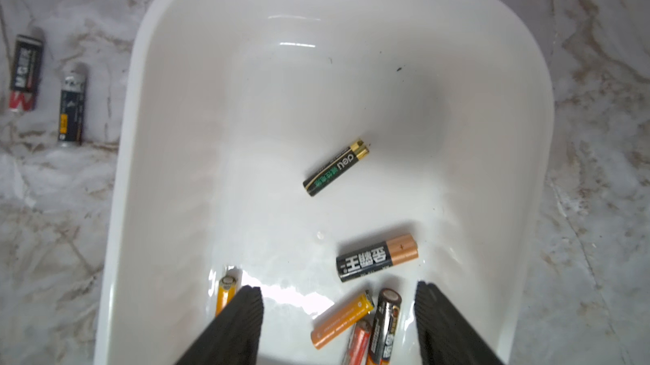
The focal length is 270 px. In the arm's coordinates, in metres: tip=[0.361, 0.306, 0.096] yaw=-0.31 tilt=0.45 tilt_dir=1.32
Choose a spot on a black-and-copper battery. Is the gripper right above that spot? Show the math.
Black-and-copper battery: pixel (377, 257)
Where the gripper would land: (345, 228)
Gap right in the picture: about 0.019 m
Gap up in the picture: about -0.015 m
Picture right, in the arm's axes = (cos(yaw), sin(yaw)) = (cos(-0.31), sin(-0.31)) = (0.952, -0.305)
Picture up, in the arm's axes = (-sin(yaw), cos(yaw)) = (0.305, 0.952)
Move = gap right * picture right + gap up * picture up = 0.019 * (0.952, -0.305) + (-0.015) * (0.305, 0.952) = (0.014, -0.020) m
Goal = tip + move = (0.361, 0.306) + (0.014, -0.020) = (0.375, 0.286) m
Distance to move = sqrt(0.014^2 + (-0.020)^2) = 0.024 m
Lined up (within 0.02 m)? 0.024 >= 0.02, so no
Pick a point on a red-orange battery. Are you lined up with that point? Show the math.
Red-orange battery: pixel (354, 354)
Where the gripper would land: (345, 228)
Gap right in the picture: about 0.006 m
Gap up in the picture: about -0.072 m
Picture right, in the arm's axes = (cos(yaw), sin(yaw)) = (cos(-0.31), sin(-0.31)) = (0.952, -0.305)
Picture up, in the arm's axes = (-sin(yaw), cos(yaw)) = (0.305, 0.952)
Move = gap right * picture right + gap up * picture up = 0.006 * (0.952, -0.305) + (-0.072) * (0.305, 0.952) = (-0.016, -0.070) m
Goal = tip + move = (0.361, 0.306) + (-0.016, -0.070) = (0.345, 0.236) m
Distance to move = sqrt((-0.016)^2 + (-0.070)^2) = 0.072 m
Lined up (within 0.02 m)? 0.072 >= 0.02, so no
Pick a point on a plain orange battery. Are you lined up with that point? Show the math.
Plain orange battery: pixel (342, 319)
Where the gripper would land: (345, 228)
Gap right in the picture: about -0.001 m
Gap up in the picture: about -0.052 m
Picture right, in the arm's axes = (cos(yaw), sin(yaw)) = (cos(-0.31), sin(-0.31)) = (0.952, -0.305)
Picture up, in the arm's axes = (-sin(yaw), cos(yaw)) = (0.305, 0.952)
Move = gap right * picture right + gap up * picture up = -0.001 * (0.952, -0.305) + (-0.052) * (0.305, 0.952) = (-0.017, -0.049) m
Goal = tip + move = (0.361, 0.306) + (-0.017, -0.049) = (0.344, 0.257) m
Distance to move = sqrt((-0.017)^2 + (-0.049)^2) = 0.052 m
Lined up (within 0.02 m)? 0.052 >= 0.02, so no
